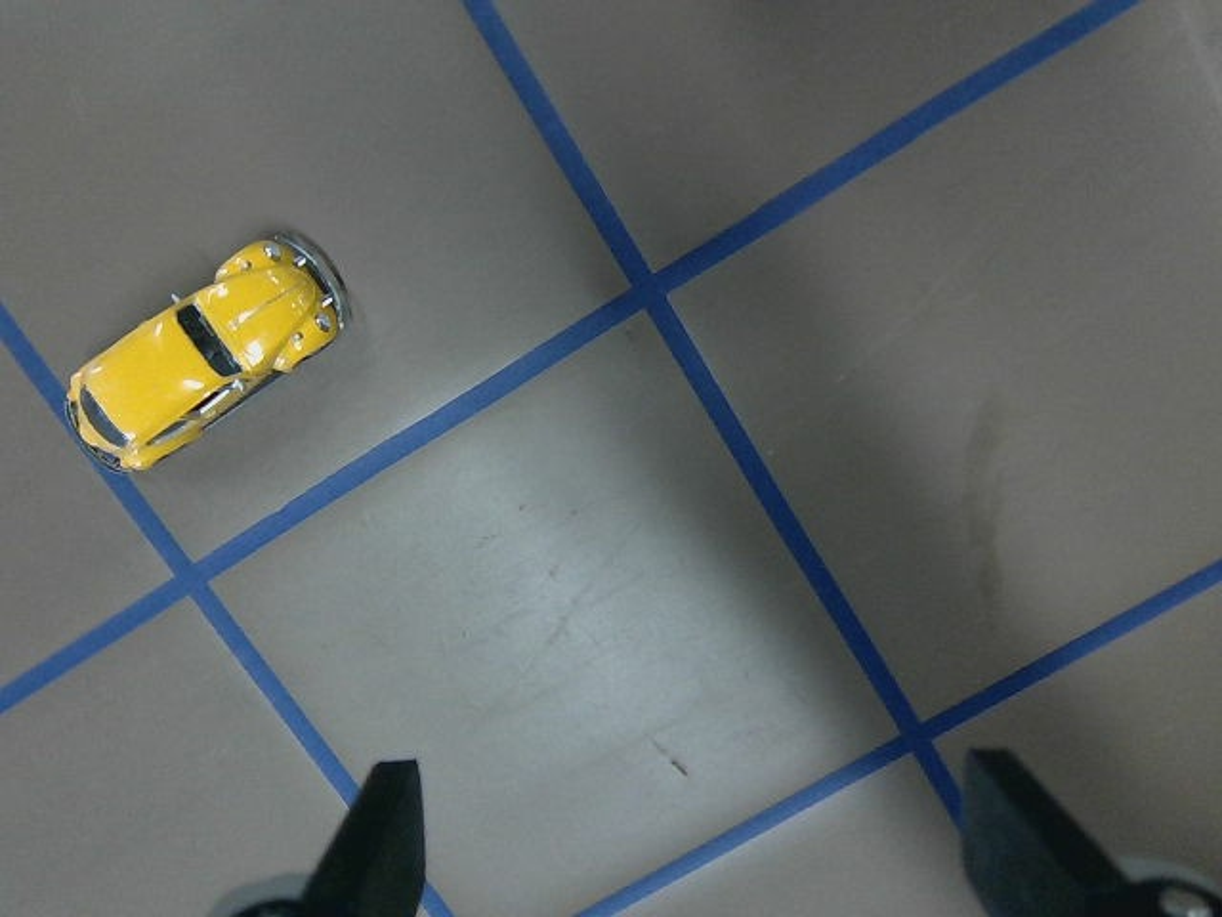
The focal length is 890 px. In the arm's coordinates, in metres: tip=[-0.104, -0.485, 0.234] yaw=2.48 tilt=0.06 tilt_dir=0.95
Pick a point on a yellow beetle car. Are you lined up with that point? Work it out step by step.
Yellow beetle car: pixel (149, 392)
Going straight down, the gripper lands at: (646, 502)
Gap right in the image ~ -0.192 m
Gap up in the image ~ 0.057 m
Image right, in the arm's axes = (cos(yaw), sin(yaw)) = (cos(2.48), sin(2.48)) = (-0.789, 0.614)
Image up, in the arm's axes = (-sin(yaw), cos(yaw)) = (-0.614, -0.789)
Move = gap right * image right + gap up * image up = -0.192 * (-0.789, 0.614) + 0.057 * (-0.614, -0.789) = (0.116, -0.163) m
Goal = tip + move = (-0.104, -0.485) + (0.116, -0.163) = (0.012, -0.648) m
Length of the move = sqrt(0.116**2 + (-0.163)**2) = 0.200 m
Lined up (within 0.02 m)? 0.200 >= 0.02, so no
